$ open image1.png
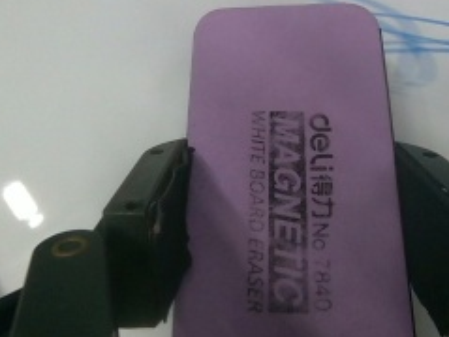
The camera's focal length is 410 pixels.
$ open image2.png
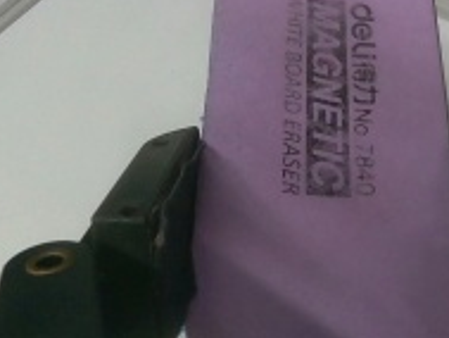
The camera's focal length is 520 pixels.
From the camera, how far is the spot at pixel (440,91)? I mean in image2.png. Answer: 0.095 metres
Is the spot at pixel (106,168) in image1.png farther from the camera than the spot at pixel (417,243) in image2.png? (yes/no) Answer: yes
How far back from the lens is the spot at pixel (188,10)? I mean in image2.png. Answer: 0.250 metres
